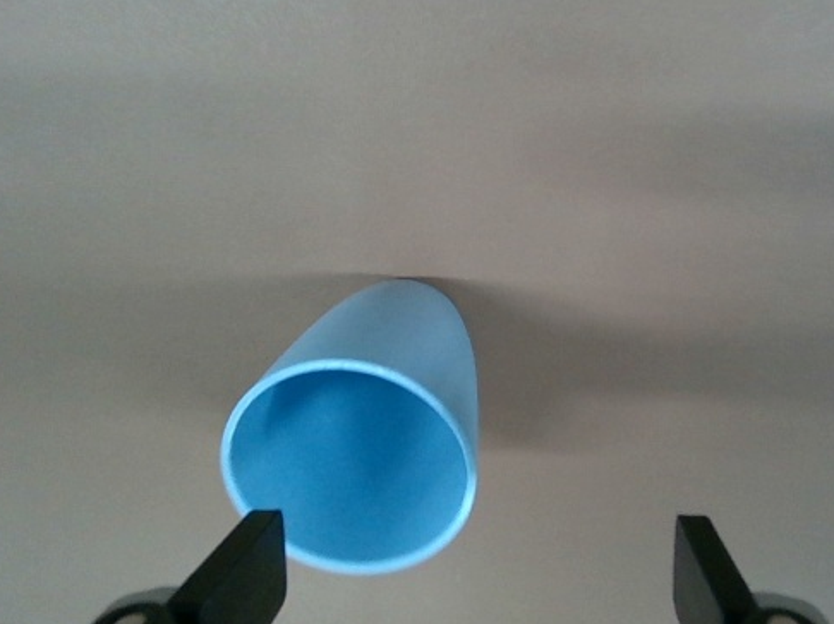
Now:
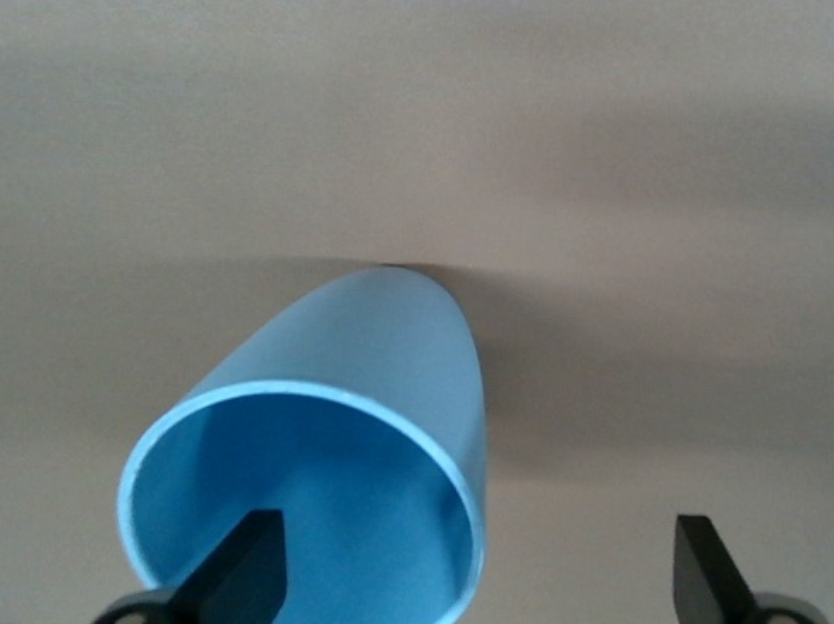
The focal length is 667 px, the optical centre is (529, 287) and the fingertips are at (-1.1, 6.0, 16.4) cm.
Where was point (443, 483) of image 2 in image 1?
[446, 432]
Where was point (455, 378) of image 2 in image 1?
[457, 361]
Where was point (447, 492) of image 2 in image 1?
[449, 439]
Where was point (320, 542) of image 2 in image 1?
[353, 484]
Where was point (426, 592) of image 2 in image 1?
[432, 515]
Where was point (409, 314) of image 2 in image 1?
[420, 315]
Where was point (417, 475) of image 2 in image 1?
[428, 428]
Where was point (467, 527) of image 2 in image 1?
[462, 466]
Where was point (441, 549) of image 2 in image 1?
[444, 483]
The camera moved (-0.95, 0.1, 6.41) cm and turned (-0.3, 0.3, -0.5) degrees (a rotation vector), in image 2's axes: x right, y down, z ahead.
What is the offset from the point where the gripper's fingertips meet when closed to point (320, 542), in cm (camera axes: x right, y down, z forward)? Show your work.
Same point in image 1: (353, 484)
Lens distortion: small
Without the rotation = (353, 484) rotated by (0.3, -0.3, 0.5) degrees = (348, 479)
Shift in y = 479 - 542 = -63 px
Pixels from centre = 479 - 287 = 192 px
Depth = (focal length * move down - pixels from centre * move ahead) / shift = (667 * 0.1 - 192 * 6.41) / (-63) = (66.7 - 1230.72) / (-63) = -1164.02 / (-63) = 18.5 cm
Right of the camera = (x - centre x) * depth / focal length = (320 - 529) * 18.5 / 667 = -5.8 cm
Down from the camera = (y - centre y) * depth / focal length = (542 - 287) * 18.5 / 667 = 7.1 cm
From the fingertips = (right, down, depth) - fingertips = (-5.8, 7.1, 18.5) - (-1.1, 6.0, 16.4) = (-4.7, 1.1, 2.1) cm
Would the fingertips close on that exact spot? no
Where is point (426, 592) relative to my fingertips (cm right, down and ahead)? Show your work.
Same point in image 1: (432, 515)
Lens distortion: small
Without the rotation = (432, 515) rotated by (0.3, -0.3, 0.5) degrees = (427, 510)
Shift in y = 510 - 592 = -82 px
Pixels from centre = 510 - 287 = 223 px
Depth = (focal length * move down - pixels from centre * move ahead) / shift = (667 * 0.1 - 223 * 6.41) / (-82) = (66.7 - 1429.43) / (-82) = -1362.73 / (-82) = 16.6 cm
Right of the camera = (x - centre x) * depth / focal length = (426 - 529) * 16.6 / 667 = -2.6 cm
Down from the camera = (y - centre y) * depth / focal length = (592 - 287) * 16.6 / 667 = 7.6 cm
From the fingertips = (right, down, depth) - fingertips = (-2.6, 7.6, 16.6) - (-1.1, 6.0, 16.4) = (-1.5, 1.6, 0.2) cm
Would the fingertips close on that exact spot? maybe
